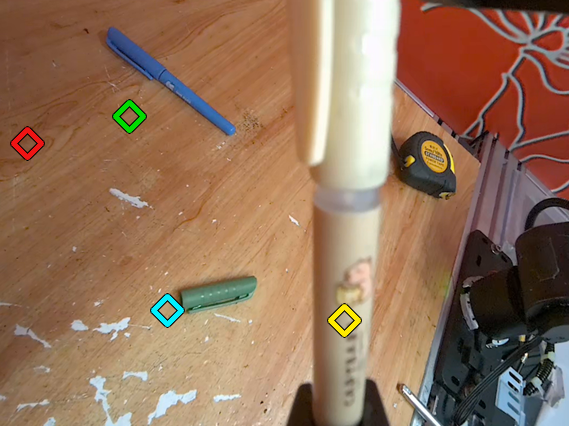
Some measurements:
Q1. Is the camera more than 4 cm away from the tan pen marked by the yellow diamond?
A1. yes

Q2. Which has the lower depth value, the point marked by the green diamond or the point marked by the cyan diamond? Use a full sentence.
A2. When the point marked by the green diamond and the point marked by the cyan diamond are compared by distance to the camera, the closer is the point marked by the cyan diamond.

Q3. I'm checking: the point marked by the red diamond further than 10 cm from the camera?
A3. yes

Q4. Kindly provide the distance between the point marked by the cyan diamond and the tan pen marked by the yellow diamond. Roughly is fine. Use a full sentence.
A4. Taking depth into account, the point marked by the cyan diamond and the tan pen marked by the yellow diamond are 24 cm apart.

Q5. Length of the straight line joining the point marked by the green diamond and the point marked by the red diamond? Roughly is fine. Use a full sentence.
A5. The straight-line distance between the point marked by the green diamond and the point marked by the red diamond is 7 cm.

